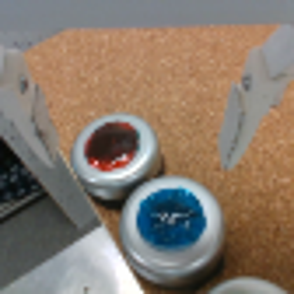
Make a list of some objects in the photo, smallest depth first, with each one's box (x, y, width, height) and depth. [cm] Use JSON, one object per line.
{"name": "white round container", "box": [119, 175, 105, 112], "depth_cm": 22.4}
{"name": "white round container", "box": [70, 112, 91, 88], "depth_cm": 28.8}
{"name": "black keyboard", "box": [0, 140, 46, 80], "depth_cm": 195.3}

